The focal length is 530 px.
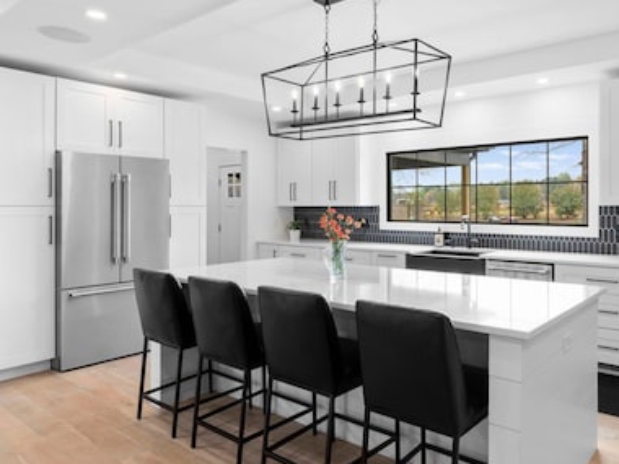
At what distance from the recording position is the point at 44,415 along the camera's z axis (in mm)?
3686

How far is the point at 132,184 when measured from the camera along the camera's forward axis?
16.0 ft

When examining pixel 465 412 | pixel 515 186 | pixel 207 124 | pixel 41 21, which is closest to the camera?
pixel 465 412

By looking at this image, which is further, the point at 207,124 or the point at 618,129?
the point at 207,124

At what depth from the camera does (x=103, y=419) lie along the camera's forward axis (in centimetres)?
357

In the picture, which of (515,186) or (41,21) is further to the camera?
(515,186)

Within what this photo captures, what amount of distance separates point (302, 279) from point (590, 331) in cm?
166

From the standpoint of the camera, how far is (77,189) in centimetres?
460

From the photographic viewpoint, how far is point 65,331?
4.61 metres

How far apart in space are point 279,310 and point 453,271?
8.73ft

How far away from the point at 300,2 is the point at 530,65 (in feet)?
6.54

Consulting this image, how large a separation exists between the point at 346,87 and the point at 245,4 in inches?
86.6

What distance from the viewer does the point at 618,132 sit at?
3.87 m

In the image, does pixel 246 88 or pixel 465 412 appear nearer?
pixel 465 412

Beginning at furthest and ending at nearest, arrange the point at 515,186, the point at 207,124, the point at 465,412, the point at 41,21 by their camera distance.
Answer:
the point at 207,124, the point at 515,186, the point at 41,21, the point at 465,412

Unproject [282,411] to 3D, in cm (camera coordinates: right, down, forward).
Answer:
(-15, 114, 341)

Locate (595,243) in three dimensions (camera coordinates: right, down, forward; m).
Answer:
(2.56, 0.10, 4.37)

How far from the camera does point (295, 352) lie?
2.41 m

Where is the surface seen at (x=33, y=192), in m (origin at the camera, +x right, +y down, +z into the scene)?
(-2.11, -0.31, 4.50)

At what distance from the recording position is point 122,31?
351cm

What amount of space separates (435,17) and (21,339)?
3954 mm

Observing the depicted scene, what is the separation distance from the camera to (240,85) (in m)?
5.47

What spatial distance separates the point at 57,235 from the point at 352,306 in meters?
3.10
